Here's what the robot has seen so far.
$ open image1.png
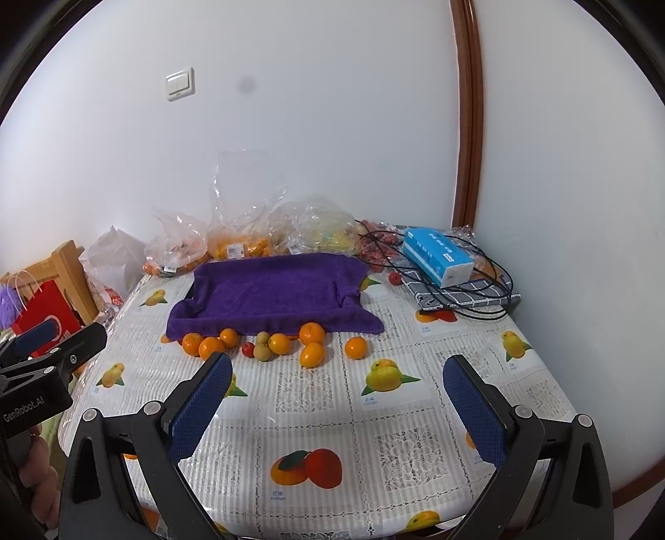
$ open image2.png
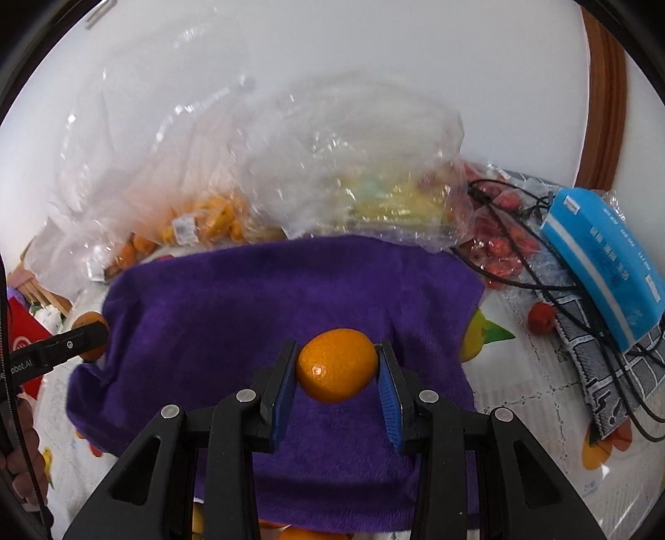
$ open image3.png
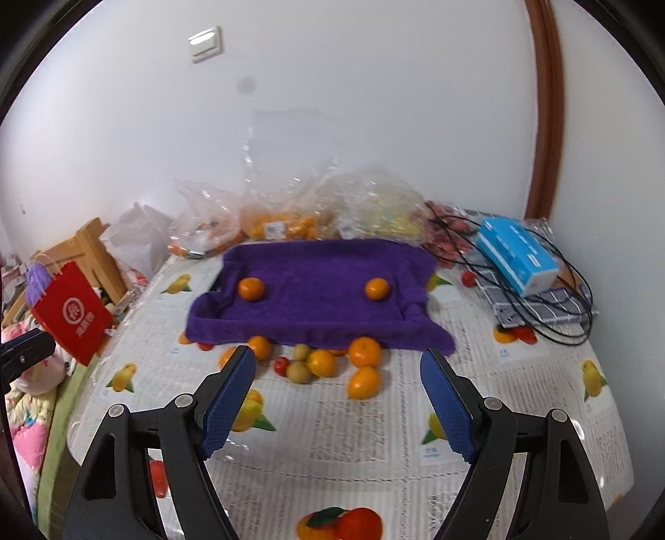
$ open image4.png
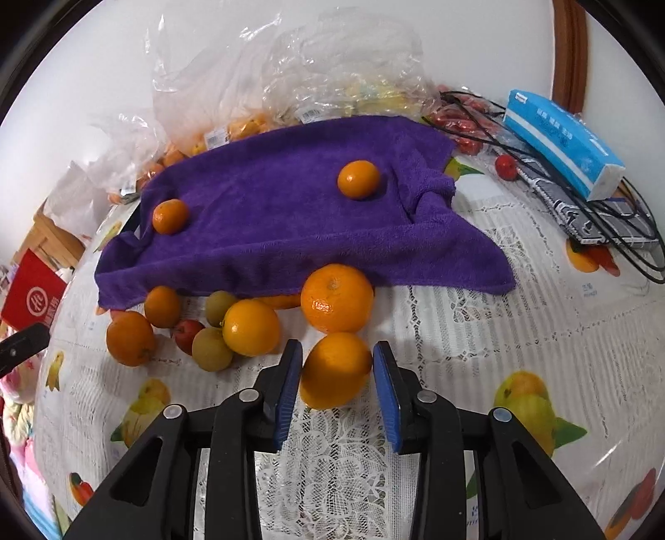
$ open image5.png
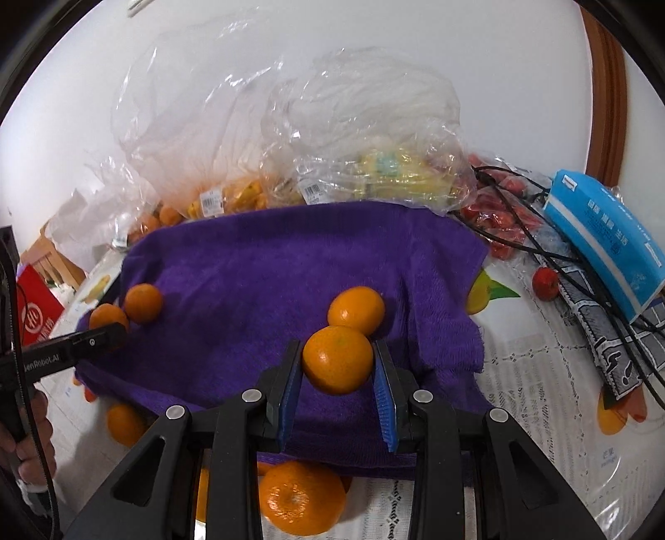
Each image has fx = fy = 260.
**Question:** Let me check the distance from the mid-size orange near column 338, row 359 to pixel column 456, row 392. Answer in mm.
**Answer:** roughly 56 millimeters

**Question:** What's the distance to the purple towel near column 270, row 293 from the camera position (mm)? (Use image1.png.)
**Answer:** 513 millimeters from the camera.

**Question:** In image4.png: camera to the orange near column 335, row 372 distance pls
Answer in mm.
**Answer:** Depth: 111 millimeters.

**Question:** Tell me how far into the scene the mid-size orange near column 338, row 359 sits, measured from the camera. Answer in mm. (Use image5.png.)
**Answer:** 96 millimeters or so.

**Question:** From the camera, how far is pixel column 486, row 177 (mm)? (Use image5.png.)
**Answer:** Approximately 228 millimeters.

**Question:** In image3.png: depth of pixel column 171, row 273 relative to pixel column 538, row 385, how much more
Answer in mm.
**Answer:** About 273 millimeters.

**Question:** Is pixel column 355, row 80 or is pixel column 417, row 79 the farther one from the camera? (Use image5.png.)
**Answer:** Pixel column 355, row 80 is the more distant one.

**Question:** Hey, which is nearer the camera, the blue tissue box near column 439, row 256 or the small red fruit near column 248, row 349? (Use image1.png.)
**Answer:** It's the small red fruit.

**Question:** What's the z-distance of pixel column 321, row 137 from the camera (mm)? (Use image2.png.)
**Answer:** Depth: 165 millimeters.

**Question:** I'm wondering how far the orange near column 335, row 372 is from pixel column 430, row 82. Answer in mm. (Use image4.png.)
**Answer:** It comes to 277 millimeters.

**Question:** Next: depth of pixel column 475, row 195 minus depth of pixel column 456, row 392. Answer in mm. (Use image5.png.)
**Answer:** Approximately 76 millimeters.

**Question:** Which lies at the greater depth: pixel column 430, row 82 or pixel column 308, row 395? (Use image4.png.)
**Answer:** Probably pixel column 430, row 82.

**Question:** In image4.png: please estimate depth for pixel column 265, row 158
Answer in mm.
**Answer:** Estimated at 282 millimeters.

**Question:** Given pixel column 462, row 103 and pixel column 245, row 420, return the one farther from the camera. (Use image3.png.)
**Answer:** I think pixel column 462, row 103.

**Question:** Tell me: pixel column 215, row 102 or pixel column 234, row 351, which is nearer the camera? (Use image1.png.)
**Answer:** Pixel column 234, row 351 is in front.

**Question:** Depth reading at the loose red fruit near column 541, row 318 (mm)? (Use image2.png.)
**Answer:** The loose red fruit near column 541, row 318 sits about 152 millimeters away.

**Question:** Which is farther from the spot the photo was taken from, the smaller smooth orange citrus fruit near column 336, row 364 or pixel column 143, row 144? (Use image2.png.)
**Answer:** Pixel column 143, row 144 sits farther back.

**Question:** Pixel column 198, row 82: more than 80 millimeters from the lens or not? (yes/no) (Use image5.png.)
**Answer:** Yes.

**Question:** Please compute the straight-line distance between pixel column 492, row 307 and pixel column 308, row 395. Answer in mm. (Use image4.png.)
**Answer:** That's roughly 121 millimeters.

